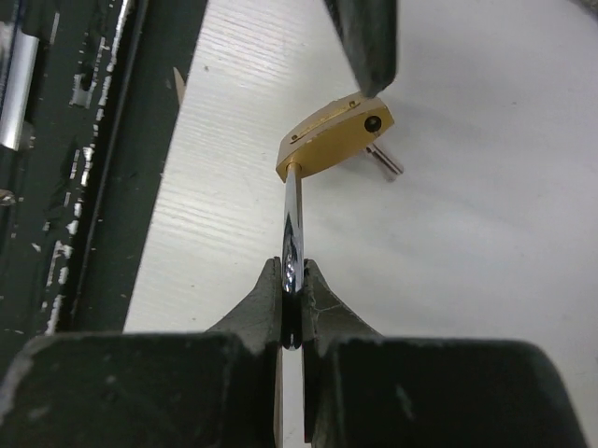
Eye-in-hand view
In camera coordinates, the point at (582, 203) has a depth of 22.2 centimetres.
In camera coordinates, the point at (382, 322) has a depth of 23.8 centimetres.
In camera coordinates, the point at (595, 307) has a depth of 23.1 centimetres.
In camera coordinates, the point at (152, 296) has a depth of 24.1 centimetres.
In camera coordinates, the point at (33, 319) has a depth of 24.4 centimetres.
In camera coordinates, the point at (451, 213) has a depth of 22.6 centimetres.
